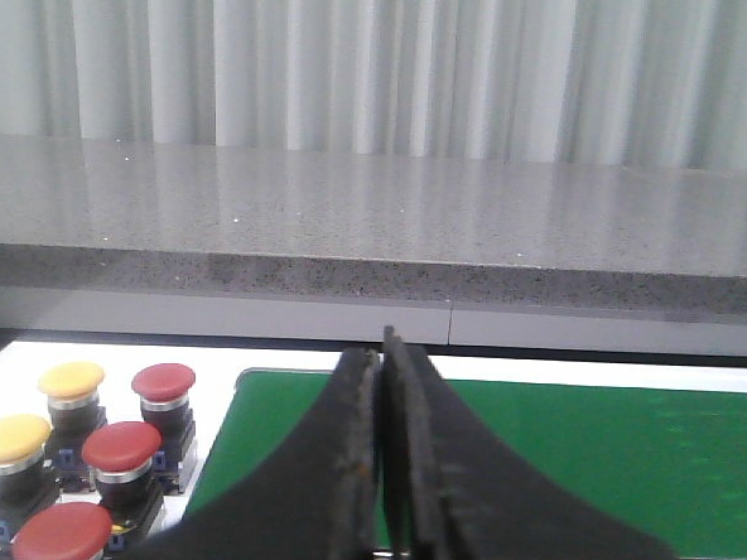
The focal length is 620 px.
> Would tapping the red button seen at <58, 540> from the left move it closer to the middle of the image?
yes
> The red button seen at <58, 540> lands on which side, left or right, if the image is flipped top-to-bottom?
left
